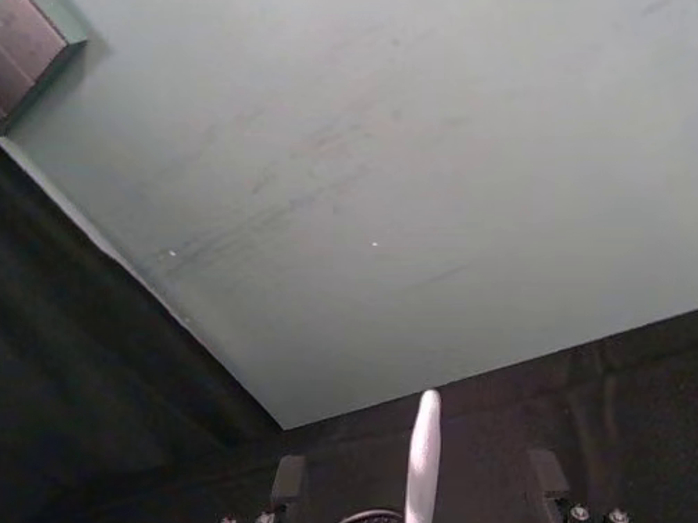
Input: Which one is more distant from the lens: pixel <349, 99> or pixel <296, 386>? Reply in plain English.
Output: Pixel <296, 386>, I'd say.
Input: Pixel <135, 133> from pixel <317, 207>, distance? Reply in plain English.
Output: Roughly 28.4 cm in a straight line.
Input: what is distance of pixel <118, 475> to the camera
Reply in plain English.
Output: Pixel <118, 475> sits about 93.5 cm away.
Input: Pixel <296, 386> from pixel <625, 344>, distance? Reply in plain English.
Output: Somewhere around 71.2 cm.
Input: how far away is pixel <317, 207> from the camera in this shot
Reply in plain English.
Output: Estimated at 78.0 cm.
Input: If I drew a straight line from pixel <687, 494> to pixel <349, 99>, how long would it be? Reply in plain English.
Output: approx 54.9 cm
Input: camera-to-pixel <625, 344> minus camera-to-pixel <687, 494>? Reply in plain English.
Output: The gap is 10.4 cm.
